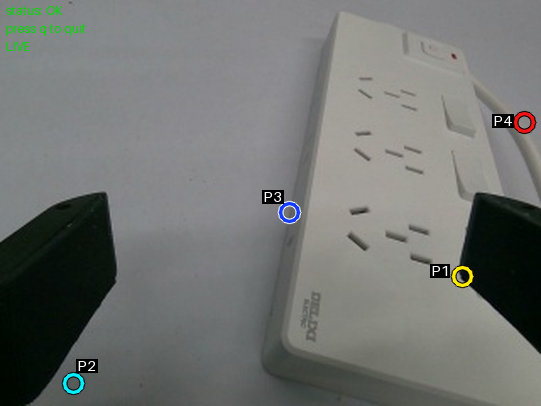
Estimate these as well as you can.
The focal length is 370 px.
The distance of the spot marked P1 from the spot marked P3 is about 8.1 cm.
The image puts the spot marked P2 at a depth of 10.8 cm.
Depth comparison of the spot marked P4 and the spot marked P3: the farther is the spot marked P4.
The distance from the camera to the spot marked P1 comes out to 9.2 cm.
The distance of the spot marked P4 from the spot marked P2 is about 29.4 cm.
